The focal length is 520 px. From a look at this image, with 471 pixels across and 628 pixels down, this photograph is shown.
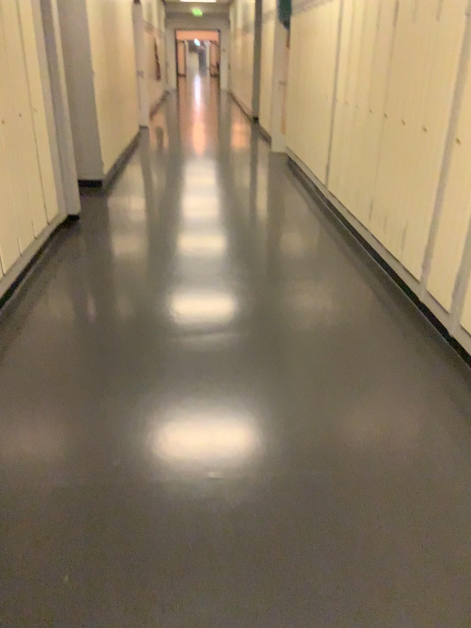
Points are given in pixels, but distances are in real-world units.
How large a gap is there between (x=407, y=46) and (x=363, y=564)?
269 centimetres

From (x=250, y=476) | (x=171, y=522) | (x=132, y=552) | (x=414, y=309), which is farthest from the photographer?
(x=414, y=309)

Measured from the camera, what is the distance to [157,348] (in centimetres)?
258

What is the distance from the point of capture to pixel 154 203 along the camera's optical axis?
4891 mm

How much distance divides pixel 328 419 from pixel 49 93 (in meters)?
3.24

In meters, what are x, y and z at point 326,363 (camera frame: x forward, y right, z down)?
(2.48, 0.44, 0.27)

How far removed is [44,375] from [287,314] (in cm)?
132

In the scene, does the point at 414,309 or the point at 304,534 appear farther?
the point at 414,309

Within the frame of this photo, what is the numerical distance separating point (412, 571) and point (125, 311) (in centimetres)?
197

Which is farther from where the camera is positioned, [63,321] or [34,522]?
[63,321]

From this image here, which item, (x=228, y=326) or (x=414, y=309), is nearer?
(x=228, y=326)

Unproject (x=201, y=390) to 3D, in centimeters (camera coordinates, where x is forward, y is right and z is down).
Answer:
(226, -14, 36)

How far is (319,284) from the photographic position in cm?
331

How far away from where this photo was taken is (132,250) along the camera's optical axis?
3.81 metres

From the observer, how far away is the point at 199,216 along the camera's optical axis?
4.57 m

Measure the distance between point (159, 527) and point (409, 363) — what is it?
4.71 ft

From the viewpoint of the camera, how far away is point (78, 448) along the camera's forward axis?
75.5 inches

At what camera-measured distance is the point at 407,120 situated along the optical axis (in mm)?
2941

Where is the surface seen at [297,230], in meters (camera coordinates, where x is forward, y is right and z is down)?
(4.30, 0.52, -0.63)

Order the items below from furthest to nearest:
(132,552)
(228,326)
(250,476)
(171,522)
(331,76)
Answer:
(331,76) > (228,326) > (250,476) > (171,522) > (132,552)

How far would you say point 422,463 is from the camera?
6.16ft

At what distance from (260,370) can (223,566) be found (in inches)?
40.9

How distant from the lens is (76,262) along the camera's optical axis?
359 centimetres
